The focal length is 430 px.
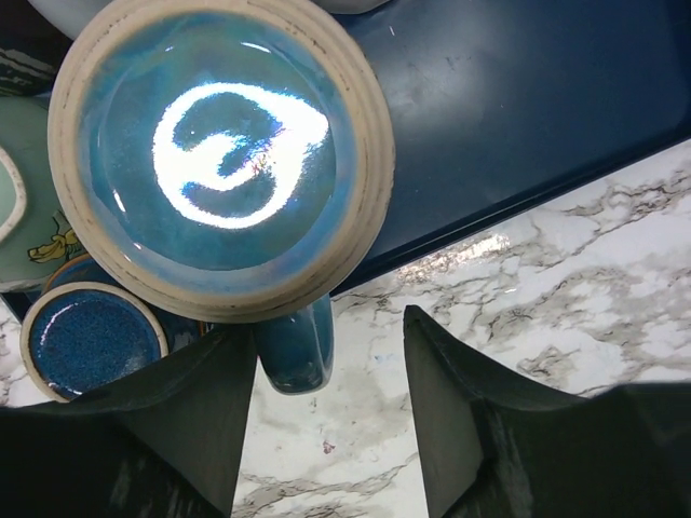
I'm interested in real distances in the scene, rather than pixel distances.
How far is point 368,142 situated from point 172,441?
74 mm

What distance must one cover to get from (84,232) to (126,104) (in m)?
0.032

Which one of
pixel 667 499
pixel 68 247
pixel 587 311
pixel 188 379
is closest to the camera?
pixel 667 499

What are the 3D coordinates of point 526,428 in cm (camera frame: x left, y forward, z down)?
(-2.0, 4.8, 1.9)

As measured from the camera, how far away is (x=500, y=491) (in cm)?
6.2

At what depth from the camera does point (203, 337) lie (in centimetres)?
11.2

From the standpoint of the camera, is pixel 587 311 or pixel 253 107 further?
pixel 587 311

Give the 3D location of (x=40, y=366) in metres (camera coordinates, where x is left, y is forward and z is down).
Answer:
(0.106, 0.145, 0.036)

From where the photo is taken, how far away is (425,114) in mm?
206

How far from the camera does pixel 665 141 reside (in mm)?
214

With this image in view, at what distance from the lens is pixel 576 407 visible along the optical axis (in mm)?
40

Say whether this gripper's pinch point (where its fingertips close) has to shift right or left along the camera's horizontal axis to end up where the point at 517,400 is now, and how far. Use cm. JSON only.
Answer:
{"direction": "right", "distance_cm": 3.3}

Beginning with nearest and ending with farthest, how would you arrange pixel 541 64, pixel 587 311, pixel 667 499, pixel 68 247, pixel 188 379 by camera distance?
pixel 667 499
pixel 188 379
pixel 68 247
pixel 541 64
pixel 587 311

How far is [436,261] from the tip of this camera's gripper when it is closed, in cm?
9.4

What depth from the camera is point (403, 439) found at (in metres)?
0.251

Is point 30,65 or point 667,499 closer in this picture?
point 667,499

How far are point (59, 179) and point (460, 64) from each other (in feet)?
0.577

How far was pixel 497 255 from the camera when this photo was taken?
225 millimetres

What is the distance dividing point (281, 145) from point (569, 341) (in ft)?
0.700

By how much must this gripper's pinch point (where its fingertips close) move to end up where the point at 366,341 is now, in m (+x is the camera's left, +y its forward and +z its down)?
(-0.016, 0.085, 0.025)

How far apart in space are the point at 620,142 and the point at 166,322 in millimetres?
227

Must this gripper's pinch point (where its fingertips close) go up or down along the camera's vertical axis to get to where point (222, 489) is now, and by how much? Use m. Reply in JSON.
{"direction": "down", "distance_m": 0.037}

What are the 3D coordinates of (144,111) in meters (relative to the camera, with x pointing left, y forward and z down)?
(0.046, 0.095, -0.034)

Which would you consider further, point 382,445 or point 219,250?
point 382,445

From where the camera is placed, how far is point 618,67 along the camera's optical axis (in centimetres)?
20.4

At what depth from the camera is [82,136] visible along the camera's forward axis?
9.6 cm

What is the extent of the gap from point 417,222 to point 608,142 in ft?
0.344
